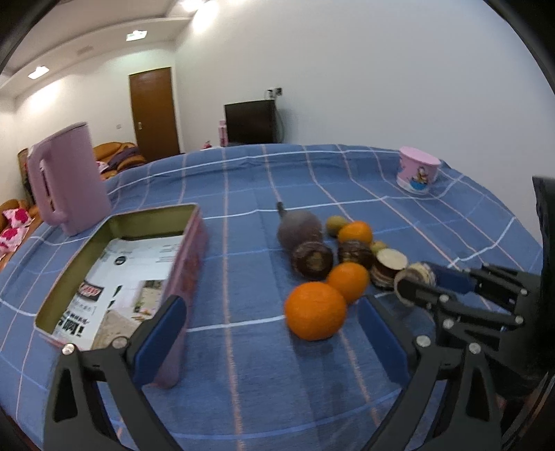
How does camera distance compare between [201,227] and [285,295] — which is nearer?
[285,295]

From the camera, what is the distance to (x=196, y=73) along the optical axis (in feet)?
7.77

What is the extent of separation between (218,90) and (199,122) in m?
0.90

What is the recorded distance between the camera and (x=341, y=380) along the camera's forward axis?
118mm

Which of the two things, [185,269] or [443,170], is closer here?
[185,269]

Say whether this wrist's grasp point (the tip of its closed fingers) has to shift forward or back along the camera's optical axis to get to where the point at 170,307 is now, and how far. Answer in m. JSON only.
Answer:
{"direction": "back", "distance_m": 0.039}

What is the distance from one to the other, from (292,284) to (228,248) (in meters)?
0.09

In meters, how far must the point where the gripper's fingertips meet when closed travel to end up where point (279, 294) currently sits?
0.06

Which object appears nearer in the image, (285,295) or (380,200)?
(285,295)

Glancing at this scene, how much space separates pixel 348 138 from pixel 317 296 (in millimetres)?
1321

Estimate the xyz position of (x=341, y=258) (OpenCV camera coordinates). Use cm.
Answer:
(6.8, 2.1, 19.6)

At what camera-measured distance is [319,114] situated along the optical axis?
127.8 cm

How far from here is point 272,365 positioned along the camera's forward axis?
13.2 centimetres

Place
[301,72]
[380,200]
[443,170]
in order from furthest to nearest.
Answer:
[301,72]
[443,170]
[380,200]

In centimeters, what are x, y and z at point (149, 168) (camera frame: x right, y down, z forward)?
(-28.0, -15.7, 41.1)

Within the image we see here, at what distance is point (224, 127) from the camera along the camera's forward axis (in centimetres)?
209.0

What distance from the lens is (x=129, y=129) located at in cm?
299.5

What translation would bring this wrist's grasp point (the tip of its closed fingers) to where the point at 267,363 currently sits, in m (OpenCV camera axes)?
(-0.002, 0.056, 0.003)

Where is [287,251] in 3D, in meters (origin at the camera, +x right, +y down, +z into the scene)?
(0.017, 0.015, 0.226)

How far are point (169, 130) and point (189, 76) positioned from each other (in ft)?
4.34

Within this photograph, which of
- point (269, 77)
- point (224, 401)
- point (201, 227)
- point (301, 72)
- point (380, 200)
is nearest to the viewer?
point (224, 401)

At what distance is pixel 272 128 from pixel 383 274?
1.62m

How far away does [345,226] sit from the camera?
246 mm

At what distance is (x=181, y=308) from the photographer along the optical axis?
0.329 feet

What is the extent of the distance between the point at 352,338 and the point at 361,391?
0.05 meters

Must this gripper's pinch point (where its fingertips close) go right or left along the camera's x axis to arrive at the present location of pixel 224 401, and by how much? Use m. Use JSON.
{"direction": "left", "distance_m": 0.031}

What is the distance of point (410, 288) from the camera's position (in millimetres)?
135
